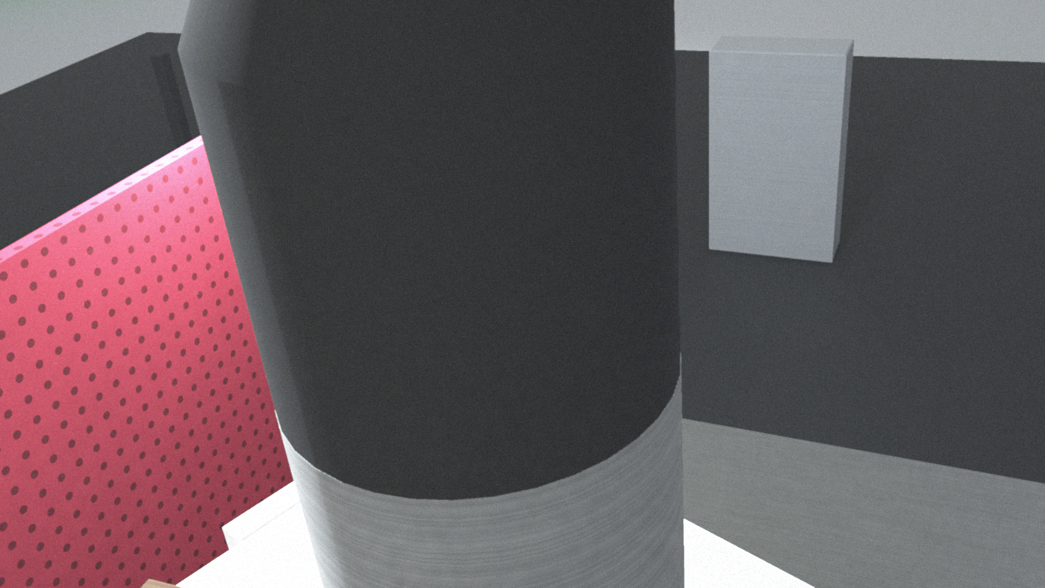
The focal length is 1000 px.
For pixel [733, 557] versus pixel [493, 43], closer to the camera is pixel [493, 43].
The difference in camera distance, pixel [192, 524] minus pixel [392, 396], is ninety-eight centimetres.
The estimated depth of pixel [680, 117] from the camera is four hundred twelve centimetres.
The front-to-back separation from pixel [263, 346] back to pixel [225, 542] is one hundred two centimetres.
